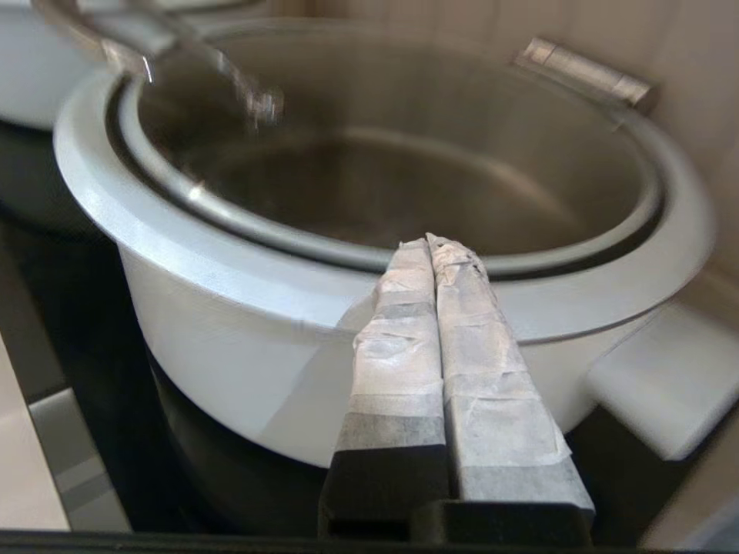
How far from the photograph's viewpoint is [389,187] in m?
0.400

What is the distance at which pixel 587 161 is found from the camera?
0.335 m

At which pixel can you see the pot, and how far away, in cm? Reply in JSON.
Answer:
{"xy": [204, 330], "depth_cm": 20.1}

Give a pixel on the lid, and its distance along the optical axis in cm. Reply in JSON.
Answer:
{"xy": [359, 154], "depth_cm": 41.5}

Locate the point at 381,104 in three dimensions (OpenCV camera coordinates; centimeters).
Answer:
(1.1, -14.7, 41.7)

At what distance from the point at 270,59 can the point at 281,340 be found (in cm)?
26.1

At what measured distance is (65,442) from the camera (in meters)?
0.236

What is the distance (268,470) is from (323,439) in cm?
3.8

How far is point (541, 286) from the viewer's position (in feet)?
0.563

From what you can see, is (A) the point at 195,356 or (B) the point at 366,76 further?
(B) the point at 366,76

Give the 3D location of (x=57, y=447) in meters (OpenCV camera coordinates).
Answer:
(-0.146, 0.080, 0.234)

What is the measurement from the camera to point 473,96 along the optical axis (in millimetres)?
397

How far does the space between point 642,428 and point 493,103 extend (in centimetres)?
28.7

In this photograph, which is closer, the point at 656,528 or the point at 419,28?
the point at 656,528

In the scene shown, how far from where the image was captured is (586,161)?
337 mm

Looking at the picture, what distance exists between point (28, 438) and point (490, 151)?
14.26 inches

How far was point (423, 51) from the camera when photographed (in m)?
0.393

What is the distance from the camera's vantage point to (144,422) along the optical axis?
24.7 cm

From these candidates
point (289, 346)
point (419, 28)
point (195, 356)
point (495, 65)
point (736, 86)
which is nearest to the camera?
point (289, 346)
